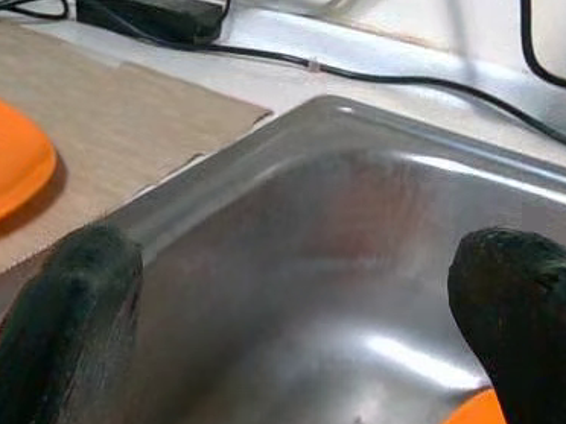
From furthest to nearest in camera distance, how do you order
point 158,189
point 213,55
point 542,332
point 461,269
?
1. point 213,55
2. point 158,189
3. point 461,269
4. point 542,332

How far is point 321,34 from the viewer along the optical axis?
53.5 centimetres

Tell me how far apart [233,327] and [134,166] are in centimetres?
12.0

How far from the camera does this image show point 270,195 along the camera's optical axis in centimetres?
37.5

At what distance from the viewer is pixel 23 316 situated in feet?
0.225

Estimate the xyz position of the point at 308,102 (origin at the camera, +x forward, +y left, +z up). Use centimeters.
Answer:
(46.2, -1.9, 8.4)

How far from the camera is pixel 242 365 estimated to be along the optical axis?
0.409 metres

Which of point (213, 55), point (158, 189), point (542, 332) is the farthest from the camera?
point (213, 55)

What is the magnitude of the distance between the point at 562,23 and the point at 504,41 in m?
0.042

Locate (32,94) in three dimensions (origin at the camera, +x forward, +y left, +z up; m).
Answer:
(0.414, 0.175, 0.082)

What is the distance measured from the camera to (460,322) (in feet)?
0.338

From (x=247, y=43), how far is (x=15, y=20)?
0.220 metres

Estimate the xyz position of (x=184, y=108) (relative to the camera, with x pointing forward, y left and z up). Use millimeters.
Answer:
(429, 70, 74)

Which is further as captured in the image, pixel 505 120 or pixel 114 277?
pixel 505 120

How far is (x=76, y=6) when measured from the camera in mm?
571

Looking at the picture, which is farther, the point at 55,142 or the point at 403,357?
the point at 403,357

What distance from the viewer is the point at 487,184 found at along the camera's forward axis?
40.7 centimetres

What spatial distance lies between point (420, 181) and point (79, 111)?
0.235 metres

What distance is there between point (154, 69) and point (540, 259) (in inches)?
17.80

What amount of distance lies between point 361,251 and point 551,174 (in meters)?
0.136

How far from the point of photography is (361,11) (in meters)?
0.520

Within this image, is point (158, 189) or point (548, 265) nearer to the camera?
point (548, 265)

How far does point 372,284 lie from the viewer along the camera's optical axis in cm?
45.4
